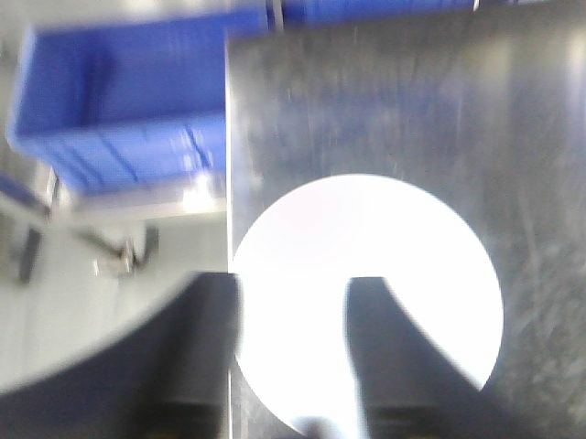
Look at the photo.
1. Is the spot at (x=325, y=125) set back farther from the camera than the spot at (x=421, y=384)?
yes
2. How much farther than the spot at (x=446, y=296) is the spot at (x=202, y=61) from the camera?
~65.3 cm
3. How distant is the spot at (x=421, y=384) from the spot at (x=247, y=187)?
~31.0 cm
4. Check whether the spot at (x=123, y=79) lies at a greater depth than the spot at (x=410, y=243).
yes
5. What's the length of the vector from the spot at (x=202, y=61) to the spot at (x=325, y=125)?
~65.6 cm
